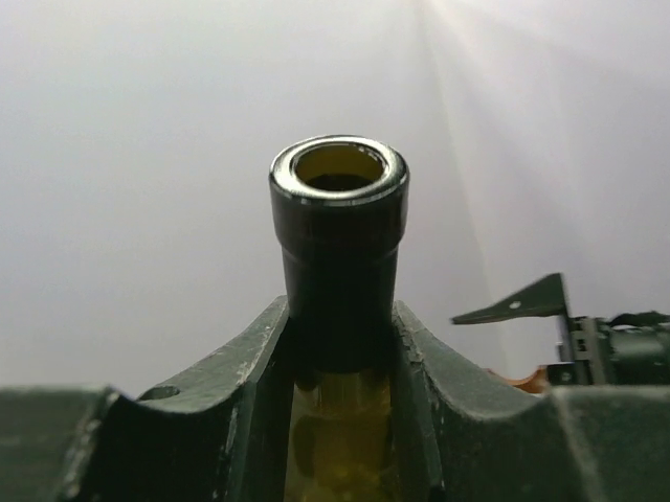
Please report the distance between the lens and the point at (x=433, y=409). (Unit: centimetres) approx. 7.2 cm
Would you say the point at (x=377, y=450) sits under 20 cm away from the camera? yes
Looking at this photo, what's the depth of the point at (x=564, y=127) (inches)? approx. 28.9 in
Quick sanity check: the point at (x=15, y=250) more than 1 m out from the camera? no
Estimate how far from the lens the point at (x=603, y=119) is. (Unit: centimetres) approx. 68.3 cm
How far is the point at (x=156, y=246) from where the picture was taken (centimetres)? approx. 67.7 cm
